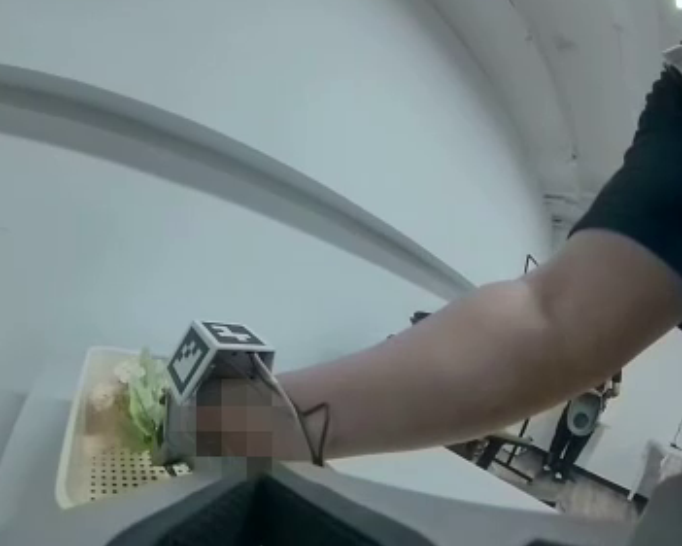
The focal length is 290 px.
**Question:** Tell me how far into the scene point column 300, row 255 sits, measured from the camera. Answer in centimeters. A rough figure will do. Return JSON.
**Answer:** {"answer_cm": 124}

**Question:** Which is further off, point column 239, row 257 or point column 504, row 107? Return JSON.
**Answer:** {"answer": "point column 504, row 107"}

**Question:** Can you estimate how far point column 375, row 255 is from point column 239, row 257 in centimeters? A rough figure will do. Return JSON.
**Answer:** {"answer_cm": 77}

**Question:** Given point column 403, row 420 and point column 375, row 255, return the one farther from the camera. Return JSON.
**Answer:** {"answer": "point column 375, row 255"}

**Question:** Kindly provide the distance between point column 403, row 420 and point column 496, row 117. Answer in centimeters. A rough figure will do. Return JSON.
**Answer:** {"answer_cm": 289}

**Question:** Need the closer of point column 241, row 142 and point column 496, row 117 to the camera. Return JSON.
**Answer:** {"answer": "point column 241, row 142"}

**Question:** What's the length of the vector from point column 300, row 255 to point column 241, row 142 in centimeters? A rough figure will do. Return JSON.
**Answer:** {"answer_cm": 52}

